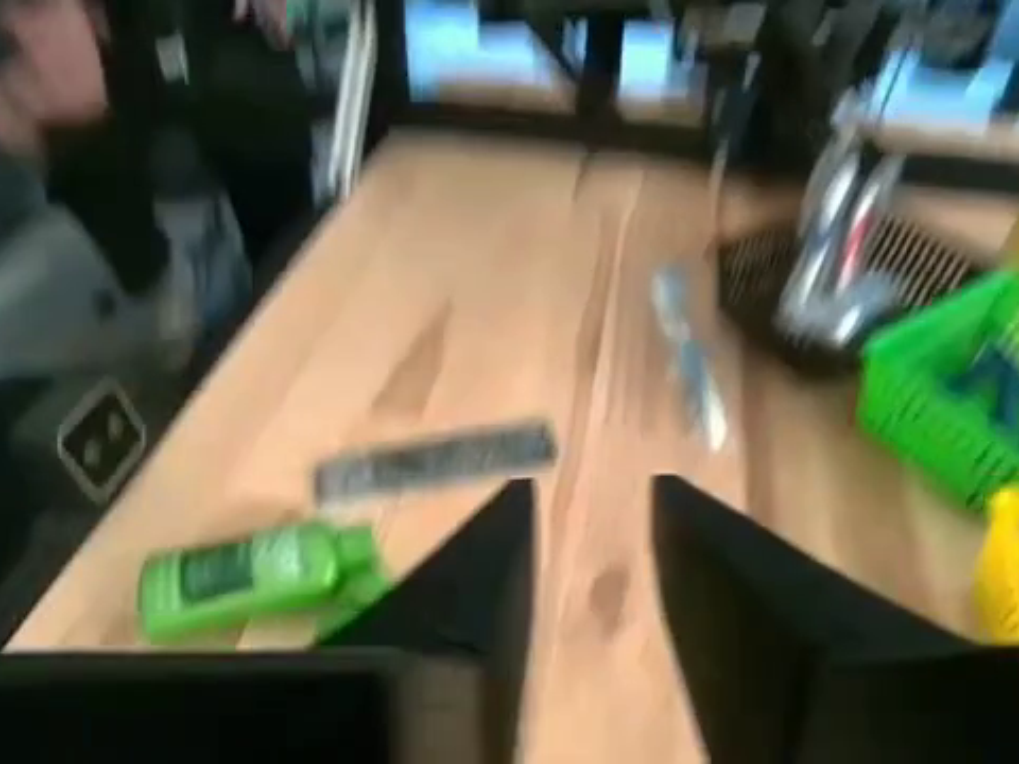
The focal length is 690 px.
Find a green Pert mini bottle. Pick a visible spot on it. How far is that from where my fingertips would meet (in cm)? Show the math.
Where the fingertips would meet: at (605, 501), depth: about 10.9 cm
Green Pert mini bottle: at (266, 574), depth: about 30.3 cm
Forward = object depth - fingertip depth = 30.3 - 10.9 = 19.4 cm
Right of the fingertips: about -13.1 cm
Down from the fingertips: about 6.5 cm
Straight-line distance = sqrt(forward^2 + right^2 + down^2) = sqrt(19.4^2 + (-13.1)^2 + 6.5^2) = 24.3 cm
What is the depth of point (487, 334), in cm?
47.4
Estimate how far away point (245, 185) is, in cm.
79.8
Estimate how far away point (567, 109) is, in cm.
69.2
